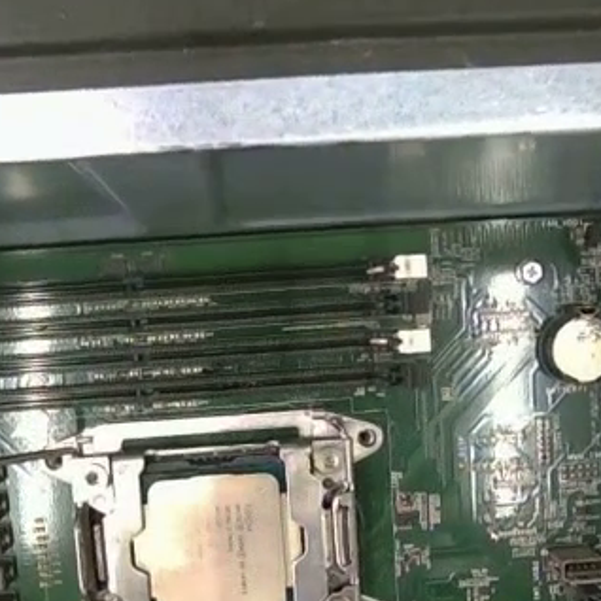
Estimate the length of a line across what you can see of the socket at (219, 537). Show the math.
True size ≈ 8.4 cm
Edge pixels: (76, 547), (357, 528)
Size in the image = √((357 - 76)² + (547 - 528)²) = 282 px
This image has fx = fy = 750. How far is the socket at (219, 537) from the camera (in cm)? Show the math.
Depth = focal length × true size / size in the image = 750 × 8.4 / 282 = 22.3 cm
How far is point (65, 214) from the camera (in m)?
0.186
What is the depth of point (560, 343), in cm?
22.6
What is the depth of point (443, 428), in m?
0.232
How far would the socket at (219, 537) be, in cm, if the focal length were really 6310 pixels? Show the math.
Depth = focal length × true size / size in the image = 6310 × 8.4 / 282 = 188.0 cm
